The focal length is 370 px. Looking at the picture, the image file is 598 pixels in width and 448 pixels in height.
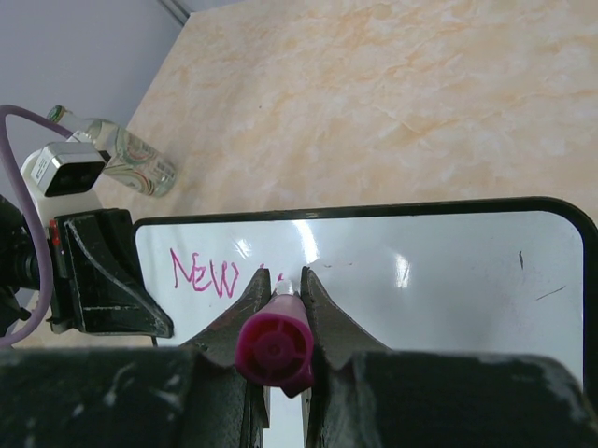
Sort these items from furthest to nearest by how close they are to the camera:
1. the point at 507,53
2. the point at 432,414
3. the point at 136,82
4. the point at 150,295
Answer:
the point at 136,82 → the point at 507,53 → the point at 150,295 → the point at 432,414

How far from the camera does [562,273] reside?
0.145 meters

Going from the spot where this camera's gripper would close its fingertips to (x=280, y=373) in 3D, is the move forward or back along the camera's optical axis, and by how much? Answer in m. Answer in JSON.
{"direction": "back", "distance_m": 0.077}

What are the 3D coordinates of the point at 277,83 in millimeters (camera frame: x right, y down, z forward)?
(-30, -199, 507)

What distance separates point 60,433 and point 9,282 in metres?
0.395

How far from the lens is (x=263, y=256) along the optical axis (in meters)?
0.227

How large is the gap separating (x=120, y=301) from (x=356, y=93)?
0.327 m

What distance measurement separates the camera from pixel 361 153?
15.18 inches

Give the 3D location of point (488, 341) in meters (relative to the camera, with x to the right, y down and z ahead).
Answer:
(0.087, 0.052, 0.166)

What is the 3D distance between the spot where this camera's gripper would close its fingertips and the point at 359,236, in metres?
0.054

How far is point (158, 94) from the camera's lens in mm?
679

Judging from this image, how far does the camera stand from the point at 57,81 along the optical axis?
638mm

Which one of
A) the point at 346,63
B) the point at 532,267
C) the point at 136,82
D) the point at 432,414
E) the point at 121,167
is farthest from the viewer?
the point at 136,82

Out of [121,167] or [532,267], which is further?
[121,167]

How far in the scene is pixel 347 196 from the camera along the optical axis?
0.373 meters

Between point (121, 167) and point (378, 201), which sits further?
point (121, 167)

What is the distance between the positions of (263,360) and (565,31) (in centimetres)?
40.3

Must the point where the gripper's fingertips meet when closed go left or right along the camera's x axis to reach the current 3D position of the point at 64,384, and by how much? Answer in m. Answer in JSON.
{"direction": "left", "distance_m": 0.018}

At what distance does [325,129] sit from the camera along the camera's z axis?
1.396 feet

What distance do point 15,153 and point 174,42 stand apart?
386 mm

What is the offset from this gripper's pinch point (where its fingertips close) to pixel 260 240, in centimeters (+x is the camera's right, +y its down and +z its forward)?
(-2.0, -1.2, 7.6)

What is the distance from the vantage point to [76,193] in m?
0.317

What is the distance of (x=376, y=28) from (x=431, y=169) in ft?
0.730

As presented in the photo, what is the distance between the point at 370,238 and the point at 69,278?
0.254 metres

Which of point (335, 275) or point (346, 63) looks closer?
point (335, 275)

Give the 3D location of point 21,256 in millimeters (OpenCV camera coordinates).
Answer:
(-249, 26, 325)

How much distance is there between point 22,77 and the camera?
600mm
